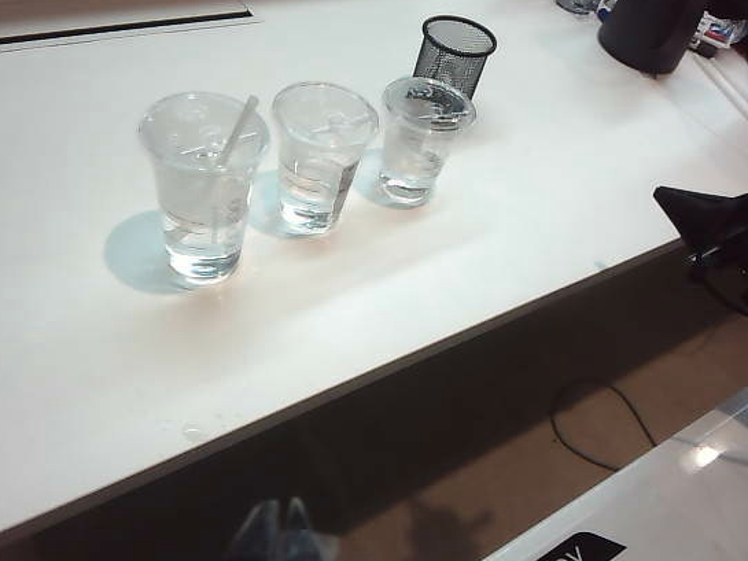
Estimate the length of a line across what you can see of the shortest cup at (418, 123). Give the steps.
True size ≈ 12.4 cm
Endpoints: (381, 187), (442, 83)
Size in the image = √((442 − 381)² + (187 − 83)²) = 121 px
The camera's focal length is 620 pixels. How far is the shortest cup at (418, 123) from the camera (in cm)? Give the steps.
Depth = focal length × true size ÷ size in the image = 620 × 12.4 ÷ 121 = 63.5 cm
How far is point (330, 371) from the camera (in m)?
0.53
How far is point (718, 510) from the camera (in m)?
0.51
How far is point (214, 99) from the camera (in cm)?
50.1
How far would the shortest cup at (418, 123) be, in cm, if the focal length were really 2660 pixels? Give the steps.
Depth = focal length × true size ÷ size in the image = 2660 × 12.4 ÷ 121 = 272.6 cm
